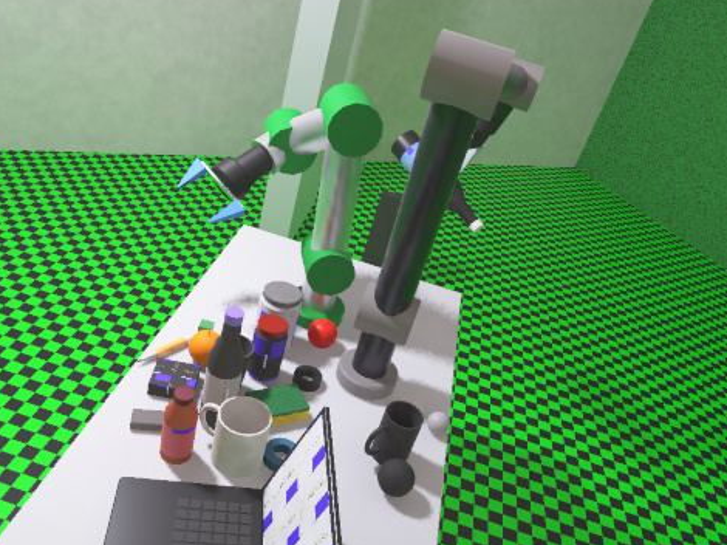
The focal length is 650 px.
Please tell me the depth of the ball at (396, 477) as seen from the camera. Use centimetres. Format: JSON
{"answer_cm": 104.8}
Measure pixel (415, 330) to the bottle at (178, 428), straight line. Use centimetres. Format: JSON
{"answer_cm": 67.9}
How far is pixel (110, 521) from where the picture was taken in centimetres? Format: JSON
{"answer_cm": 89.3}
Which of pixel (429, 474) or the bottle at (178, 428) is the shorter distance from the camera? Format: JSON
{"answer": "bottle at (178, 428)"}
